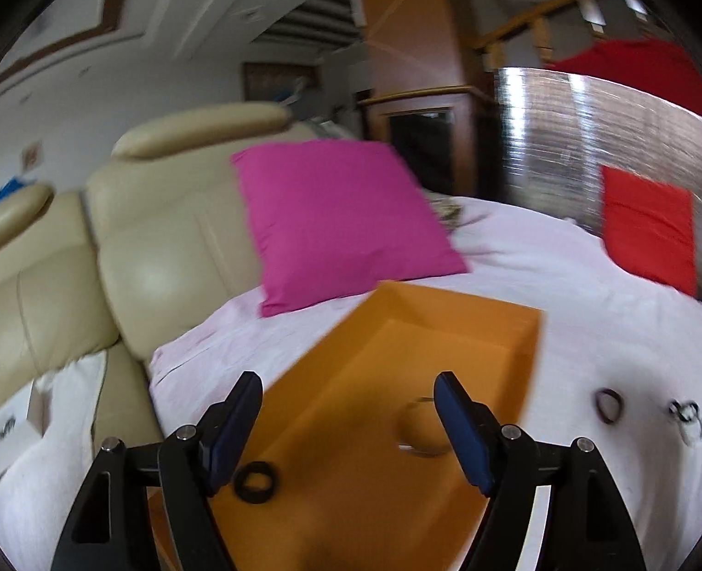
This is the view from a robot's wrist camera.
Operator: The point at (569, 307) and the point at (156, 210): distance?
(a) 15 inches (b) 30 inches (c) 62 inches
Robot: (b)
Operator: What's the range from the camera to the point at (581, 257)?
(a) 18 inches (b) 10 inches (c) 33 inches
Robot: (a)
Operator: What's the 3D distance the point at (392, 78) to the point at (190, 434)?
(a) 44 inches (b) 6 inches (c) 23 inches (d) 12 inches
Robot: (a)
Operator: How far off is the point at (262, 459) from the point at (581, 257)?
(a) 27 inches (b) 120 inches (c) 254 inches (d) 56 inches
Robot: (a)
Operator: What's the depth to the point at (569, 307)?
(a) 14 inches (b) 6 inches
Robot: (a)
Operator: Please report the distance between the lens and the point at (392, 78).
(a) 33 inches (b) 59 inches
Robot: (a)
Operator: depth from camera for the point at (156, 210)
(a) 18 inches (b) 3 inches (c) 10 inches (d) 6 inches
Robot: (a)
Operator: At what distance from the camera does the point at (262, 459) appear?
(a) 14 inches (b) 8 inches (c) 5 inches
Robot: (b)
